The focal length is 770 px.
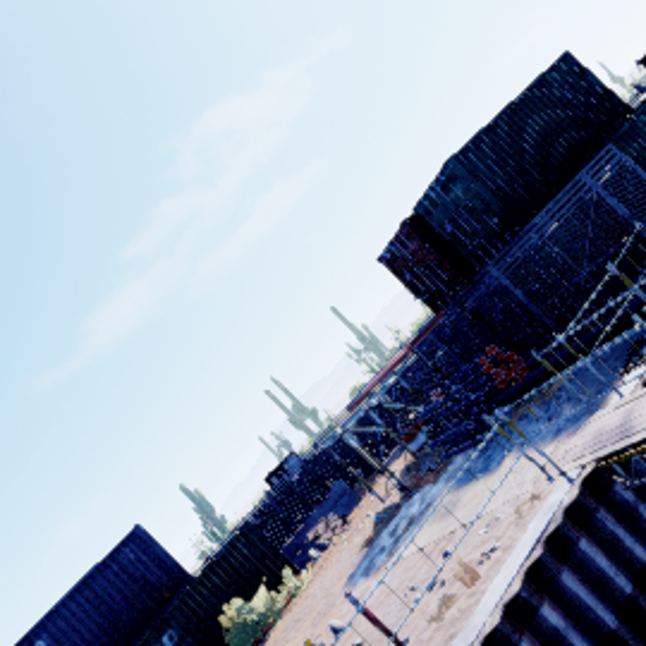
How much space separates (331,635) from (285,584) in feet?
34.8

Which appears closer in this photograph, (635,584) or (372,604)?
(635,584)

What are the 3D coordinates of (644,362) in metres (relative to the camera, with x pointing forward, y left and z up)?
(11.61, -5.09, -0.60)

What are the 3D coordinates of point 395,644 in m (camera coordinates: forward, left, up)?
(11.43, -1.14, -4.60)

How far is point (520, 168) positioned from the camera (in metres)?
18.8

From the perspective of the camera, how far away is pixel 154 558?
85.1 ft

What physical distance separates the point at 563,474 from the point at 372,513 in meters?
15.1

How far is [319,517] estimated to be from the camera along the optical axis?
2915cm

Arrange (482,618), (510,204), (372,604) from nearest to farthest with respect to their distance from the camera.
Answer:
(482,618) < (372,604) < (510,204)

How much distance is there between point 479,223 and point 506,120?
9.41 ft

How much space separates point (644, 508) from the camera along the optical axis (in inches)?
399

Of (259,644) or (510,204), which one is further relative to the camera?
(259,644)

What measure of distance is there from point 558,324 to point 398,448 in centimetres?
1431

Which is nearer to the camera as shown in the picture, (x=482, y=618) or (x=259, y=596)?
(x=482, y=618)

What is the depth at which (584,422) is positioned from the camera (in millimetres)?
12003

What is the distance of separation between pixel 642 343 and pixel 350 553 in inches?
518

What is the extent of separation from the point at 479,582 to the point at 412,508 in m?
8.73

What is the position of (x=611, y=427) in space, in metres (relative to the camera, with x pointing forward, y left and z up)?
(10.68, -4.16, -1.46)

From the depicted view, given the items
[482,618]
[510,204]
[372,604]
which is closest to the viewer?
[482,618]

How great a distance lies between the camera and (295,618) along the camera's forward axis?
21.8m

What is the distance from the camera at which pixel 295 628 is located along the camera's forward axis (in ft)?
69.4

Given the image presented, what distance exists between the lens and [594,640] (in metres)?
9.45

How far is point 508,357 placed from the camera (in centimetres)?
1848
